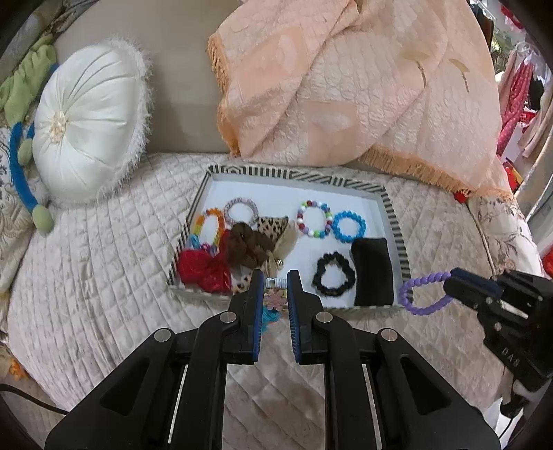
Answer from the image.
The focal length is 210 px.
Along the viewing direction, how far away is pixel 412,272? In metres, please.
The depth is 0.301 metres.
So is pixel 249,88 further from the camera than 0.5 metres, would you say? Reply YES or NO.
NO
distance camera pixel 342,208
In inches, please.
14.4 inches or so.
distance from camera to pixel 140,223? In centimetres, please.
The depth is 32.5 centimetres.
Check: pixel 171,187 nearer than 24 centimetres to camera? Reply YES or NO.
NO
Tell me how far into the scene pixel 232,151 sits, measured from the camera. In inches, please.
The camera is 17.5 inches from pixel 232,151.
